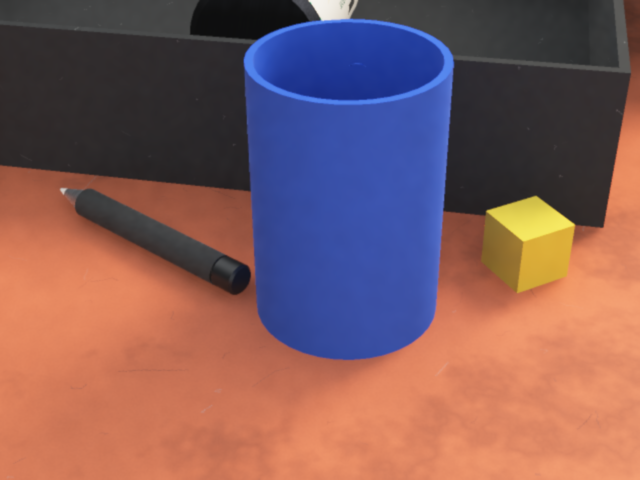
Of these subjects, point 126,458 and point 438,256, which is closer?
point 126,458

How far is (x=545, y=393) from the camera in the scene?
0.36 metres

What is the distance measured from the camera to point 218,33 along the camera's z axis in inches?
20.60

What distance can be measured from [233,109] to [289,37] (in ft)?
0.30

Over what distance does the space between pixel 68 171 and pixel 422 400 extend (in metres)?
0.23

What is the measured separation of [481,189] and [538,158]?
3.0 cm

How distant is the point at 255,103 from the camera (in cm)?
33.9

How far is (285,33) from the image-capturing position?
370 millimetres

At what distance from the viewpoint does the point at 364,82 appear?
1.276 ft

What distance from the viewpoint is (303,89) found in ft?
1.27

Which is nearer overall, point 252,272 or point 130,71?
point 252,272

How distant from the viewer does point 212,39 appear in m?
0.44

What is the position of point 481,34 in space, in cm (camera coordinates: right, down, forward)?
(10.1, -12.8, 62.9)

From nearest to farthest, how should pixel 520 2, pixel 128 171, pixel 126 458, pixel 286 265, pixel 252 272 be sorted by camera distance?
1. pixel 126 458
2. pixel 286 265
3. pixel 252 272
4. pixel 128 171
5. pixel 520 2

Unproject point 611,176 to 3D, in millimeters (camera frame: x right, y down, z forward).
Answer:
(126, -27, 436)

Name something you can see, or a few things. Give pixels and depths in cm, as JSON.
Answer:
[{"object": "marker", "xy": [161, 240], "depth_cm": 42.5}]

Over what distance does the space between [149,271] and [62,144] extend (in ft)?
0.33

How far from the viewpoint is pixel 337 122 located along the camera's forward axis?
32.3cm
